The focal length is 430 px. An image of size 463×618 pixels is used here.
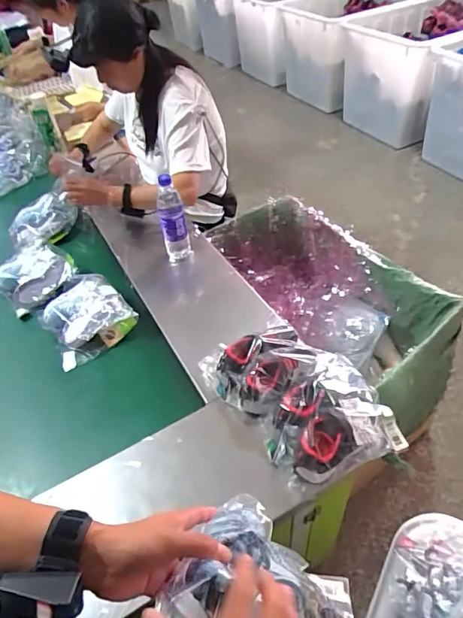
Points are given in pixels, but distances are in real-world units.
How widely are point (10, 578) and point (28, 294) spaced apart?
2.793 ft

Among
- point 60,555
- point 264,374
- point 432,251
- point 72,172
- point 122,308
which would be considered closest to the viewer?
point 60,555

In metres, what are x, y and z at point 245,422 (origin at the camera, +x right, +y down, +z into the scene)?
(0.027, 0.220, 0.828)

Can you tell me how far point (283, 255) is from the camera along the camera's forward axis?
1.52 meters

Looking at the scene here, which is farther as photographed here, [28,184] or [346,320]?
[28,184]

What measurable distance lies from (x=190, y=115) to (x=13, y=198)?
2.484 feet

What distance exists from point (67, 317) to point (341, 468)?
0.69m

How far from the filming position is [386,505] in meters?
1.36

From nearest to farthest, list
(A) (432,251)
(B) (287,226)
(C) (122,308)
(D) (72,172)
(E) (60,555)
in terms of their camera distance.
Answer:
(E) (60,555) < (C) (122,308) < (D) (72,172) < (B) (287,226) < (A) (432,251)

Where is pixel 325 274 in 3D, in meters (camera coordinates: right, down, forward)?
(0.312, -0.114, 1.431)

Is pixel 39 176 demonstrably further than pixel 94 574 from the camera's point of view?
Yes

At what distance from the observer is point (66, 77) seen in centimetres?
212.4

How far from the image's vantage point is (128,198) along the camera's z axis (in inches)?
47.90

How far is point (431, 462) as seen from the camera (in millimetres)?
1436

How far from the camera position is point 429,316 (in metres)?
1.19

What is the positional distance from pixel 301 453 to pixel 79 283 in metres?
0.68

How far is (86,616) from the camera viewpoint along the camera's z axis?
593mm

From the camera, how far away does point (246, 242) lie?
1.49m

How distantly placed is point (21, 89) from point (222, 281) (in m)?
1.80

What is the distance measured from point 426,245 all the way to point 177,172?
1.56m

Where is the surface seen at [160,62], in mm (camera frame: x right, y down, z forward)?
(-198, -687, 1194)

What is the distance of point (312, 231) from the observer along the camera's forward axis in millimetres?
1427

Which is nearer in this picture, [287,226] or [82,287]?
[82,287]
